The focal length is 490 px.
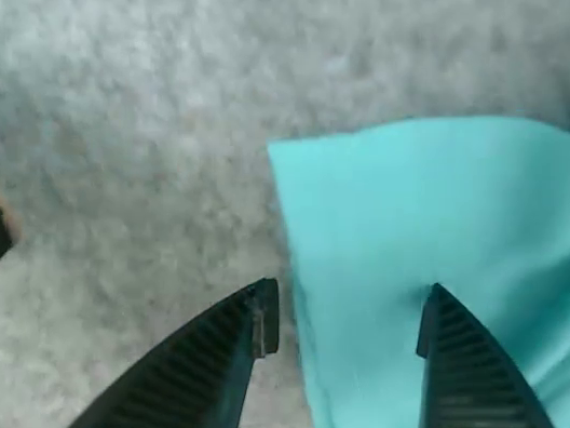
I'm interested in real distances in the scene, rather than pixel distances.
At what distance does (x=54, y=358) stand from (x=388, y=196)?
120mm

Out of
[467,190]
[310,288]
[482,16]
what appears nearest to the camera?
[482,16]

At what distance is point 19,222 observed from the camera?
12.8 centimetres

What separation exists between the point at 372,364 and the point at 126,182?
8.5 cm

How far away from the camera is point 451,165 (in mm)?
104

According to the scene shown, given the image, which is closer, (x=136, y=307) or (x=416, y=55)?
(x=416, y=55)

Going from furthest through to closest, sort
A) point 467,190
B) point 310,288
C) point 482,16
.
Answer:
point 310,288, point 467,190, point 482,16

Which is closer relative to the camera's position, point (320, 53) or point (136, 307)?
point (320, 53)

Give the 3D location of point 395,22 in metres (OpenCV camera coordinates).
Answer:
(0.020, -0.035, 0.089)

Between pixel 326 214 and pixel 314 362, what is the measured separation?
0.05m

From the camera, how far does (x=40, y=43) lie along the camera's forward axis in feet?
0.32

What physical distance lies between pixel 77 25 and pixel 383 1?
0.06m

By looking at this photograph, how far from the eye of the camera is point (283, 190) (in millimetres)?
112

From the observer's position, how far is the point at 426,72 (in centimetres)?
9.3

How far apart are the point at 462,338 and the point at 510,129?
0.146 feet

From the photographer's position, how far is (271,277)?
129mm

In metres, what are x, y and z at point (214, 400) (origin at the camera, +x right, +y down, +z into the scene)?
(-0.013, 0.034, 0.089)

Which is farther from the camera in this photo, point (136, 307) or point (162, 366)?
point (136, 307)

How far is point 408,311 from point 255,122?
0.216 ft

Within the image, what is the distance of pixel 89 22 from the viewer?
3.75 inches

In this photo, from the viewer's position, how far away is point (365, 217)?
11.4cm

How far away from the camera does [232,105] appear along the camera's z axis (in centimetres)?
10.2

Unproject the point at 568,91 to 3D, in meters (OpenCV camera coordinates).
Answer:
(0.055, -0.024, 0.092)
